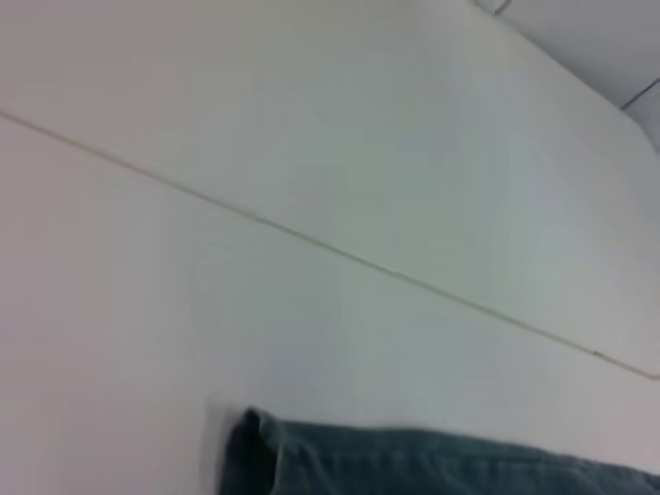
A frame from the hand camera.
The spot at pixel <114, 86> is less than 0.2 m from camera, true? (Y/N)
N

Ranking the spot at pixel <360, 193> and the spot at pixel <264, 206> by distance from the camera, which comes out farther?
The spot at pixel <360, 193>, it's more distant.

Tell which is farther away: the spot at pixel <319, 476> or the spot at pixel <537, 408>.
Looks like the spot at pixel <537, 408>.

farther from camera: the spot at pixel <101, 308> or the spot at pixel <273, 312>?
The spot at pixel <273, 312> sits farther back.

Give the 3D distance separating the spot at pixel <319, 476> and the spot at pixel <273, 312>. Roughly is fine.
Around 0.09 m.

